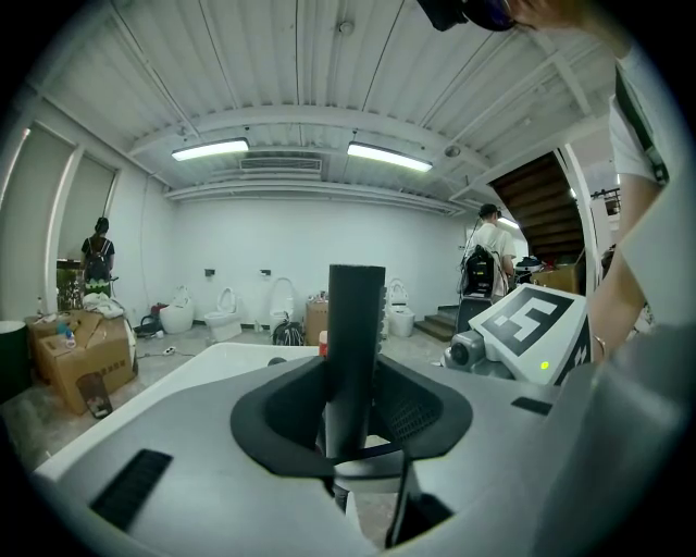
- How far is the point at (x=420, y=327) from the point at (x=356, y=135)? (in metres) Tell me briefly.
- Close to 4.03 m.
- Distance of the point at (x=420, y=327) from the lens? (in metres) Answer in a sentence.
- That's 3.56 m.
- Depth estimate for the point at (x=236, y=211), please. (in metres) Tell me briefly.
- Around 3.15 m.
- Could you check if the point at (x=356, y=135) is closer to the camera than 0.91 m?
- Nope.
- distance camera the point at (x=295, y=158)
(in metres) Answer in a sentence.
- Its depth is about 2.47 m.
